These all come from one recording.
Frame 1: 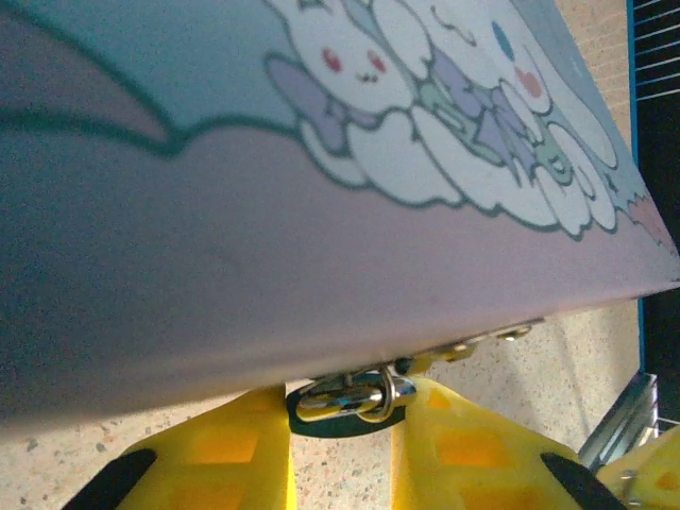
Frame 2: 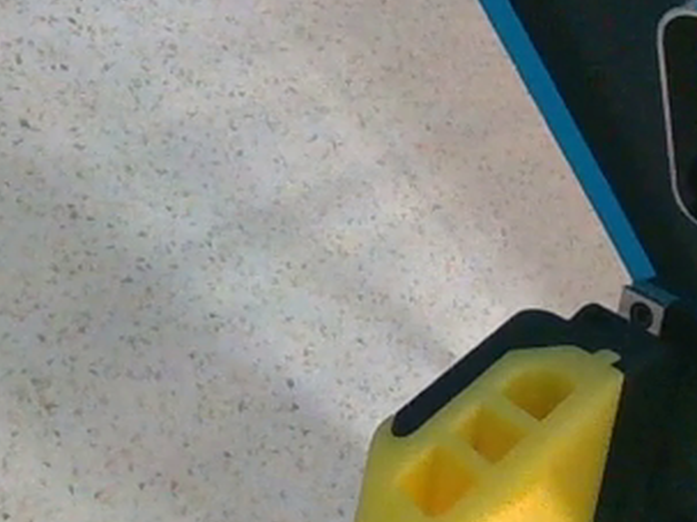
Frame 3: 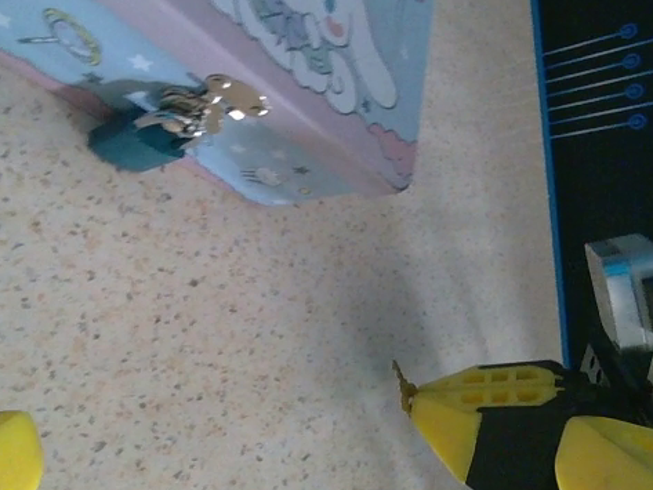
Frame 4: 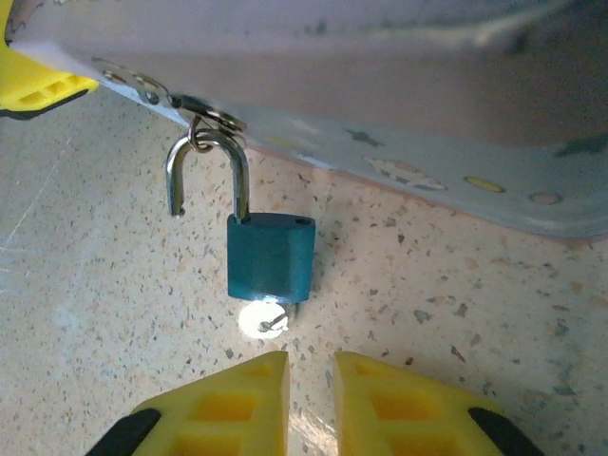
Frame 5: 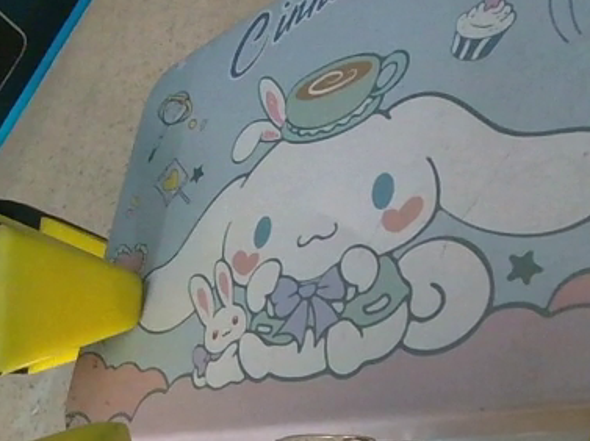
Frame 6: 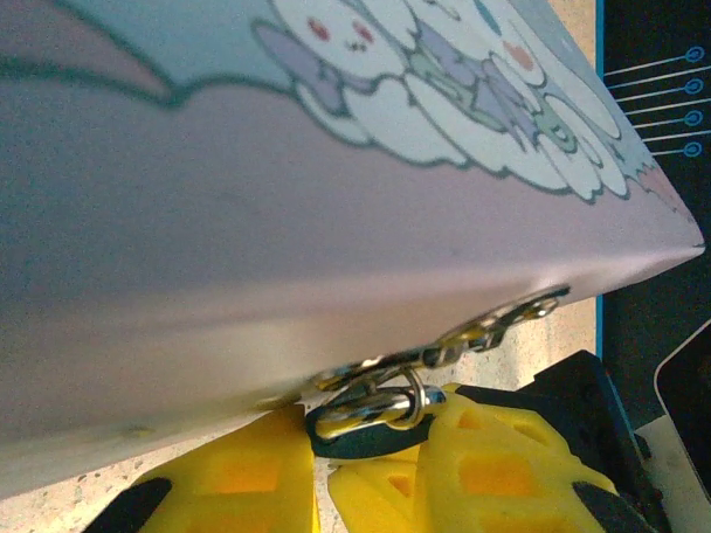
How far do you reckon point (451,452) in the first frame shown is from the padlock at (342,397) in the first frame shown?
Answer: 19 millimetres
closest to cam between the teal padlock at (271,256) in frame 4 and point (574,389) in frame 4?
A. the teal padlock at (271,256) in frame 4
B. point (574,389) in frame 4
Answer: B
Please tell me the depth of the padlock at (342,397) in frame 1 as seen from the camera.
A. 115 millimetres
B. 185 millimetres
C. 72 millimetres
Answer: C
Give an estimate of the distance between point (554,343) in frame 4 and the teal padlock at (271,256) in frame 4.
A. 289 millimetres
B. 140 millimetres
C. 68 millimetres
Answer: C
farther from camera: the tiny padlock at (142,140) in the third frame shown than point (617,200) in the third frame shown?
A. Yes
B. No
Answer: B
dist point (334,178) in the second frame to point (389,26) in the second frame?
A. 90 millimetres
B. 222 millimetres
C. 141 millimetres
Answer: C
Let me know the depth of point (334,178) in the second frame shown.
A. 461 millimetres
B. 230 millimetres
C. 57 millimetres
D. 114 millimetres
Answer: A
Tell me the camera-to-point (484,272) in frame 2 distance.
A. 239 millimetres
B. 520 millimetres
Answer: B
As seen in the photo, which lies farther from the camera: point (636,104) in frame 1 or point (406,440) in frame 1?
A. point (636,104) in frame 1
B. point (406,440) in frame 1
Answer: A
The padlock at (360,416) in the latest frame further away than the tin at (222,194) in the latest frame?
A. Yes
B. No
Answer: A
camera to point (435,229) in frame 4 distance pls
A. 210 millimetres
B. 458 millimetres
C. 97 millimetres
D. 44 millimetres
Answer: C
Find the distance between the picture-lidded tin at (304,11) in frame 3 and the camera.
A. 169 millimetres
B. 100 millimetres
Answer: A
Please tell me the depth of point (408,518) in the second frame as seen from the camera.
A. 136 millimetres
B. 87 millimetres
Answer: A
